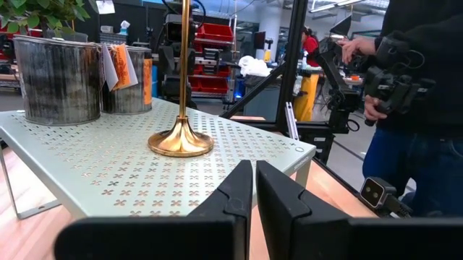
- the silver tin can at x=56, y=62 horizontal offset from tool tip: left: 20 cm
- the orange tag at x=148, y=61 L/R of the gripper: left
- Gripper-view vertical move to the orange tag at x=148, y=61: up
- jaw tips to the silver tin can at x=56, y=62 forward along the gripper's pointing direction: 16 cm
- camera-to-orange tag at x=148, y=61 distance: 34 cm
